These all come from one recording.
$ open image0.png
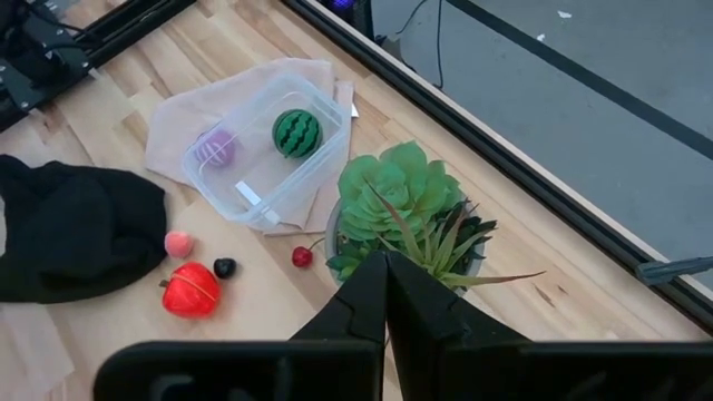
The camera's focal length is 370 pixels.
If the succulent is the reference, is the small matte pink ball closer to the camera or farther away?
farther
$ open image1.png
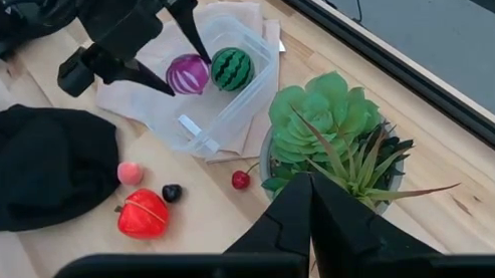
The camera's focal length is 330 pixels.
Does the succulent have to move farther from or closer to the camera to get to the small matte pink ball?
farther
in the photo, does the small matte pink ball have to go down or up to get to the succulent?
up
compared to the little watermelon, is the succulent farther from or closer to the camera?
closer
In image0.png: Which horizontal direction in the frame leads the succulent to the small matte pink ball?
left
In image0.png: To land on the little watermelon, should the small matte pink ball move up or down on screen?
up
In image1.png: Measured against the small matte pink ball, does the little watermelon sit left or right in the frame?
right
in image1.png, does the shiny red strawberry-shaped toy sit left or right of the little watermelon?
left
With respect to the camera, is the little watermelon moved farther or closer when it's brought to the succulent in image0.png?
closer
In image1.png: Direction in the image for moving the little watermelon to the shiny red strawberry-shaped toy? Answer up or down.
down
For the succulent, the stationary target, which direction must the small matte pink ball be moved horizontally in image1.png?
right
